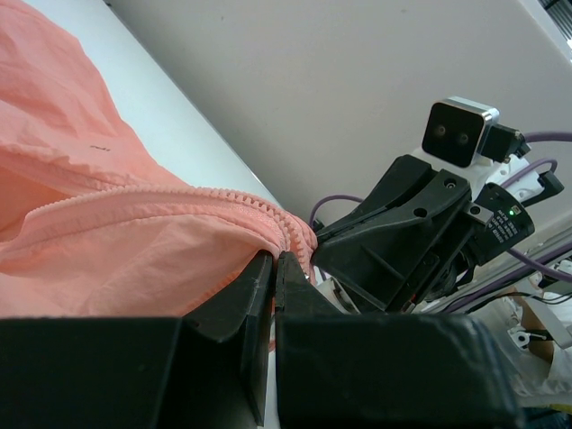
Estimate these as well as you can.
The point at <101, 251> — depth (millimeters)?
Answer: It's 172 mm away.
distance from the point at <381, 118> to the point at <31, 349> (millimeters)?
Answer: It comes to 739 mm.
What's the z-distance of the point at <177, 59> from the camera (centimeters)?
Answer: About 80.5 cm.
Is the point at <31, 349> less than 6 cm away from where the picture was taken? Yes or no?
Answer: yes
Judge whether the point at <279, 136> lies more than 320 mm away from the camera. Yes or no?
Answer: yes
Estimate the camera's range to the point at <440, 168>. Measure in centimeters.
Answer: Depth: 24.6 cm.
